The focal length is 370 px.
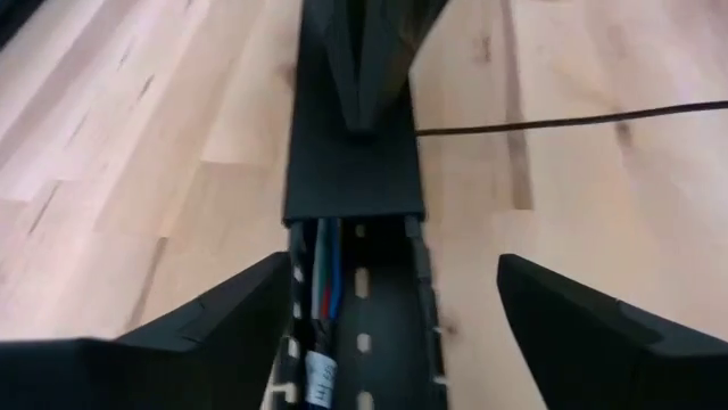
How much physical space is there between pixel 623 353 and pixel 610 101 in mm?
184

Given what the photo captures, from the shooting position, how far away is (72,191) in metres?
0.194

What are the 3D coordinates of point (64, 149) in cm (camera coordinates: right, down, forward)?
(-17.4, -3.4, 21.0)

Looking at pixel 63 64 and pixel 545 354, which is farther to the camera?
pixel 63 64

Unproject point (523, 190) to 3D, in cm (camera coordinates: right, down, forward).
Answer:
(7.5, -0.9, 17.7)

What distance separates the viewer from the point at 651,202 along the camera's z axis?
0.169m

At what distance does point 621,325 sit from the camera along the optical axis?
0.065m

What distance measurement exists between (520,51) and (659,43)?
0.082 m

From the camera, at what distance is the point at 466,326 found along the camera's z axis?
14.8 cm

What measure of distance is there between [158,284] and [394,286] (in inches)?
4.20

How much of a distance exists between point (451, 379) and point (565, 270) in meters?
0.068

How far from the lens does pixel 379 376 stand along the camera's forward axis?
137mm

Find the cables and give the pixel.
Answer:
(324, 284)

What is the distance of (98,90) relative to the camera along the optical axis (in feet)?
0.762

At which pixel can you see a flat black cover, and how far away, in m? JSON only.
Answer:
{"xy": [354, 171], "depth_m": 0.129}

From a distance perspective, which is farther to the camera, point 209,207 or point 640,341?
point 209,207

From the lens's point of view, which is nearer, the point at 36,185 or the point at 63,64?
the point at 36,185

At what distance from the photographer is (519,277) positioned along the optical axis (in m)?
0.094

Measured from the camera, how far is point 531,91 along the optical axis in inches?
8.16
